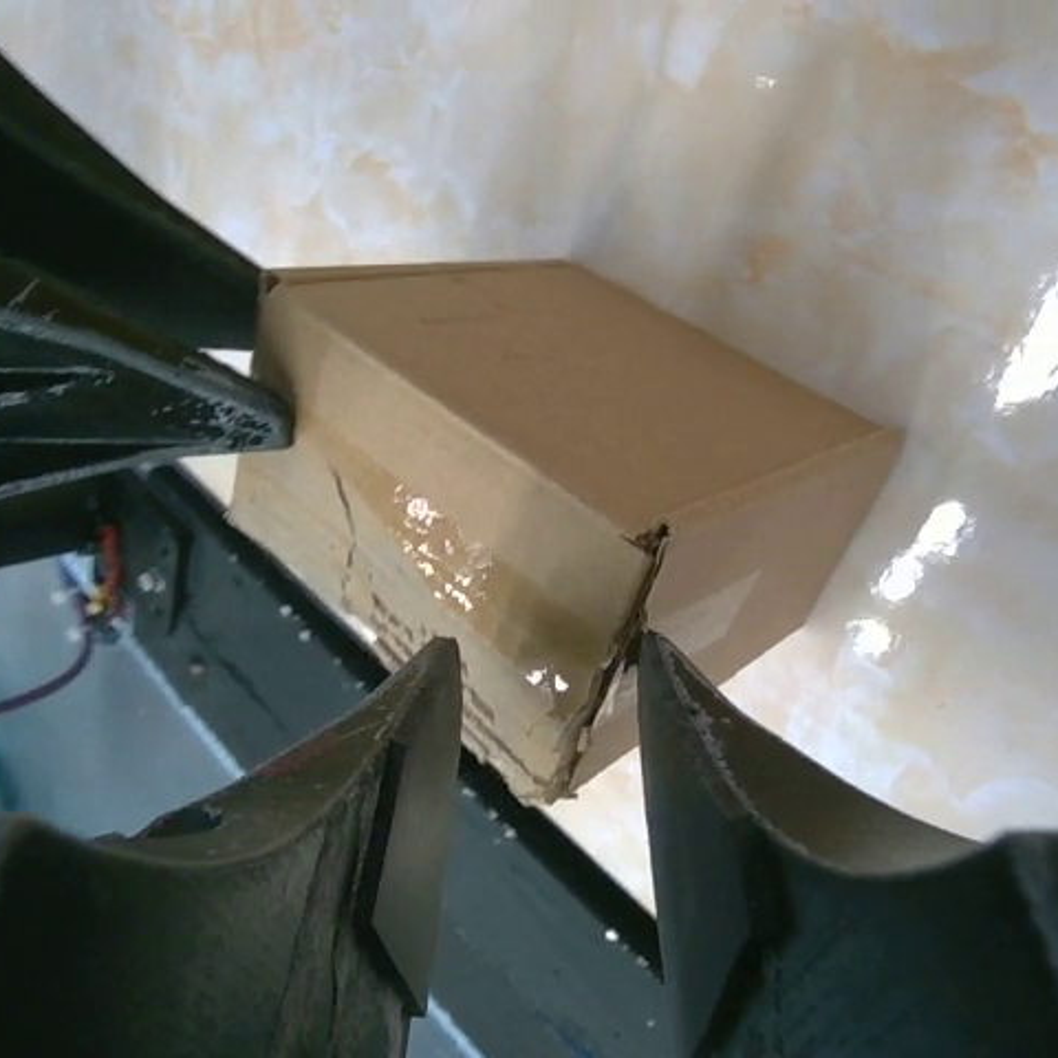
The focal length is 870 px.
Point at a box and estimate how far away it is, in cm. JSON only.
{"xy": [534, 468], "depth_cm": 14.5}
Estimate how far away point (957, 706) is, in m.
0.21
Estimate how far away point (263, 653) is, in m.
0.42
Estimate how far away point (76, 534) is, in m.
0.47
